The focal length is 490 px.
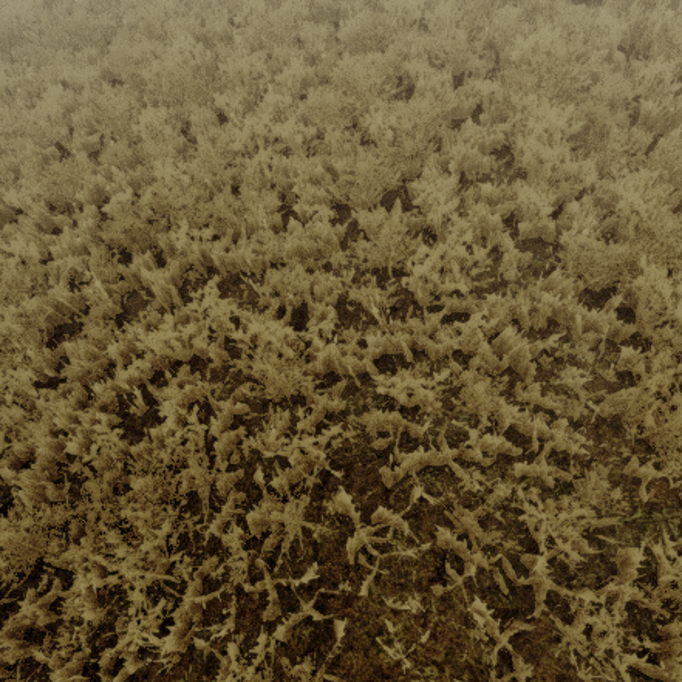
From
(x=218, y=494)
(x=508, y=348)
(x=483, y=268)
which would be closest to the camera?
(x=218, y=494)

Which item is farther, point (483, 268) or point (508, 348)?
point (483, 268)

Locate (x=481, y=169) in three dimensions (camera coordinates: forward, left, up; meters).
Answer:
(5.88, -1.59, 1.99)

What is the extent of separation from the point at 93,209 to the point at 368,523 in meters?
4.92

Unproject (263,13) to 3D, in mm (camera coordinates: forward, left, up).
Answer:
(7345, 1198, 4987)

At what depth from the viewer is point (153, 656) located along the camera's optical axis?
3.63m

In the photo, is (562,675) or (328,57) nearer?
(562,675)

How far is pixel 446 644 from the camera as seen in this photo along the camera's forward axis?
3.59 metres

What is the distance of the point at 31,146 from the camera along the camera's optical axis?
257 inches

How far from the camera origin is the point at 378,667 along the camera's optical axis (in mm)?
3540

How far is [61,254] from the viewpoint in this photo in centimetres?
545

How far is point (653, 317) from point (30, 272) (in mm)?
6366

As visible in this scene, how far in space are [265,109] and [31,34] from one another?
5.00 meters

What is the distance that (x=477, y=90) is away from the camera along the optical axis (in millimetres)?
6099

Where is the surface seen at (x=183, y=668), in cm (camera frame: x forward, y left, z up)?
(358, 117, -241)

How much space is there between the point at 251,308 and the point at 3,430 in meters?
2.51

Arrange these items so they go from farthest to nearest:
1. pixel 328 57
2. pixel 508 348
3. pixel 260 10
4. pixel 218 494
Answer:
pixel 260 10
pixel 328 57
pixel 508 348
pixel 218 494

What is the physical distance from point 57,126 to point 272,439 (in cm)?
596

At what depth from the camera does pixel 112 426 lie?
4603mm

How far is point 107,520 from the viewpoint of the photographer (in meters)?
3.69

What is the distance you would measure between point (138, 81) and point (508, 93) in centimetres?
518

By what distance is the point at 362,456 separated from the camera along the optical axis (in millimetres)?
4298

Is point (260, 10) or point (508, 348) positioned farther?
point (260, 10)
